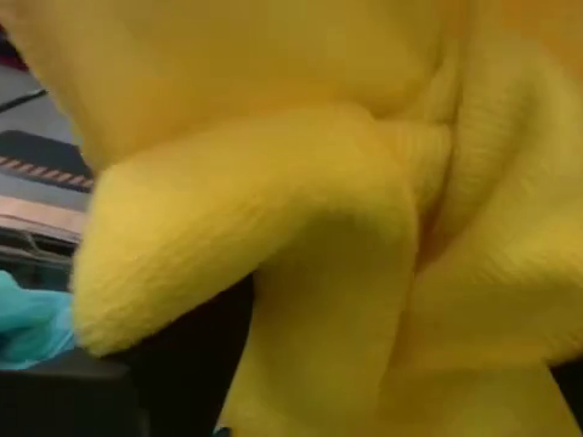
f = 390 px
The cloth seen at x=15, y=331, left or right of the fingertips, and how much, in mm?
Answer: 327 left
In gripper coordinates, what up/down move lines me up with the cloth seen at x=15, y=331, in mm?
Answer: 168 down
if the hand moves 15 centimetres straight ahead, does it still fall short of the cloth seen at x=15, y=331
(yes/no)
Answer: Yes.
